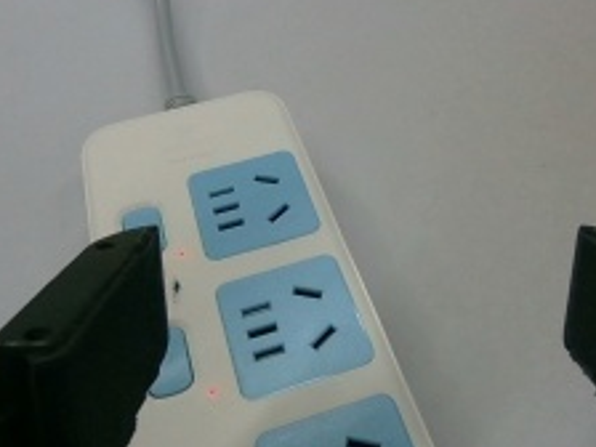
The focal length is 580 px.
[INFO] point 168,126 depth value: 20.0 centimeters
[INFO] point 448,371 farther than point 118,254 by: 8.5 centimeters
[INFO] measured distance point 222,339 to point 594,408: 11.0 centimeters
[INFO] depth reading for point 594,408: 16.4 centimeters
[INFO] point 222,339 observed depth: 15.2 centimeters
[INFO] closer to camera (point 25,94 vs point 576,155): point 576,155
